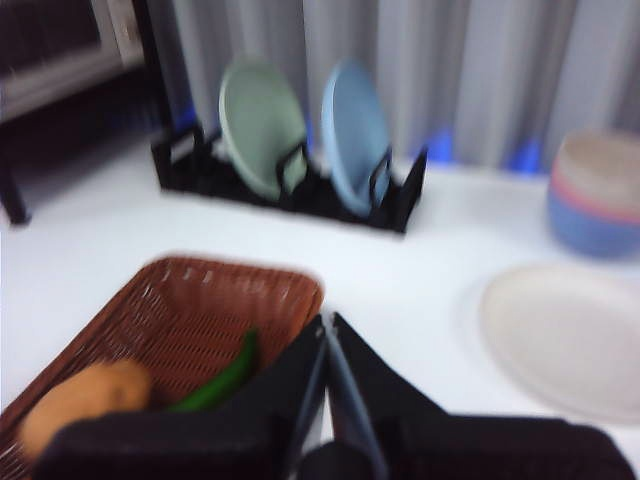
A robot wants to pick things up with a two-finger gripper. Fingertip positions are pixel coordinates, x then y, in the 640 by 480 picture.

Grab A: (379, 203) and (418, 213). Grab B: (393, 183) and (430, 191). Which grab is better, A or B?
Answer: B

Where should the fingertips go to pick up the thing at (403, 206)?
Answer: [[392, 182], [434, 186]]

